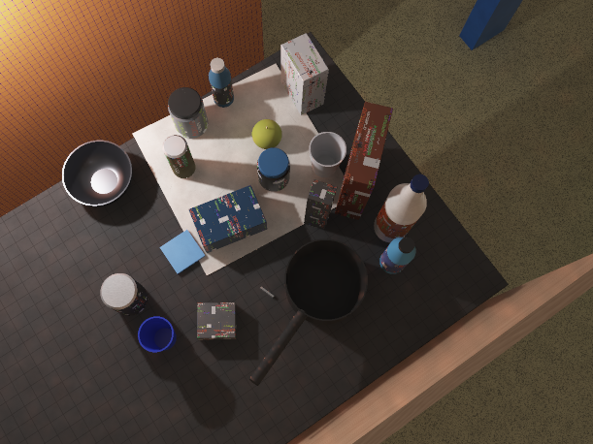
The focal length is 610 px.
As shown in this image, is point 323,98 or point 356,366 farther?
point 323,98

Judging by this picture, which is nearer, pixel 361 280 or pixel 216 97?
pixel 361 280

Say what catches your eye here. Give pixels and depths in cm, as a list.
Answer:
- bottle (397, 255): 122.1 cm
- can (123, 294): 120.8 cm
- cup (326, 153): 140.2 cm
- jar (274, 169): 129.6 cm

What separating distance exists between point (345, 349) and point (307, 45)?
0.656m

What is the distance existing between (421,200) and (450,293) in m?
0.286

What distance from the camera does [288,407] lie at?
126.3 centimetres

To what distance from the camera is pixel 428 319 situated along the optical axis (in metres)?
1.320

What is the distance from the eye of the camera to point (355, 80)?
248.1cm

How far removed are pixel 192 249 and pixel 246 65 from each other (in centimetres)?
86.5

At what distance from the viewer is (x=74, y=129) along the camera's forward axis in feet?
5.561

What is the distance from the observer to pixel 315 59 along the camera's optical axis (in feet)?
4.251

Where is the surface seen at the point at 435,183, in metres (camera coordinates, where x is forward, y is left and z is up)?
(2.370, -0.536, 0.148)

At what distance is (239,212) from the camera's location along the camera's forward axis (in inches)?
51.40

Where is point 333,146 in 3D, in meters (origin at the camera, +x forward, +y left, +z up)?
(1.365, -0.082, 0.168)

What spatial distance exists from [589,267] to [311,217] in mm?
574

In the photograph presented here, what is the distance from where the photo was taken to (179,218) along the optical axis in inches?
53.71

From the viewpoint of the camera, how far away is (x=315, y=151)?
1375mm

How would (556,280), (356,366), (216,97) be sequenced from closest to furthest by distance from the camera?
1. (556,280)
2. (356,366)
3. (216,97)
